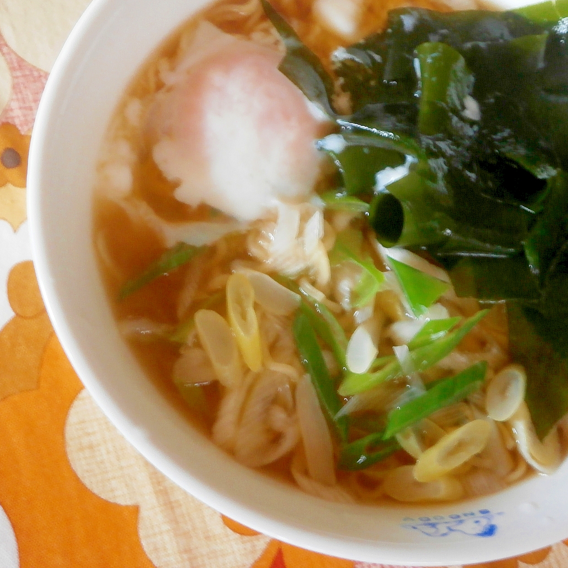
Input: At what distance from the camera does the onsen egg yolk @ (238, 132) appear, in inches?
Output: 8.6 in
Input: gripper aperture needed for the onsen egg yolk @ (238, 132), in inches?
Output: 1.8 in
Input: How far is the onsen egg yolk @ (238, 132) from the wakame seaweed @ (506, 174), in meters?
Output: 0.075 m
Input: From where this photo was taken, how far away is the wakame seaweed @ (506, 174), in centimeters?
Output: 20.6 cm
